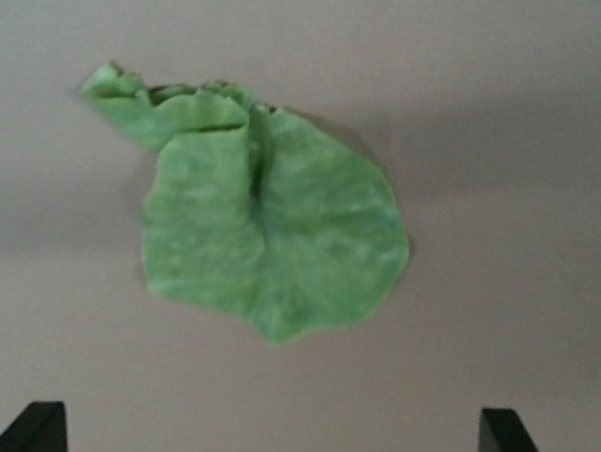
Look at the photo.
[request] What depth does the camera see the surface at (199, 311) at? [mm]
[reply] ~324 millimeters
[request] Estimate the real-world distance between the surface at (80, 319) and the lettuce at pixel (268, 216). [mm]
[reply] ~105 millimeters
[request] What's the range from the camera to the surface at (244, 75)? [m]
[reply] ~0.273 meters
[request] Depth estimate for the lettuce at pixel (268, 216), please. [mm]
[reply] ~293 millimeters
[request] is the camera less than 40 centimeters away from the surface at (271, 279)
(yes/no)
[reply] yes
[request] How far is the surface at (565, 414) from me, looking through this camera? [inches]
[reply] ~13.7 inches
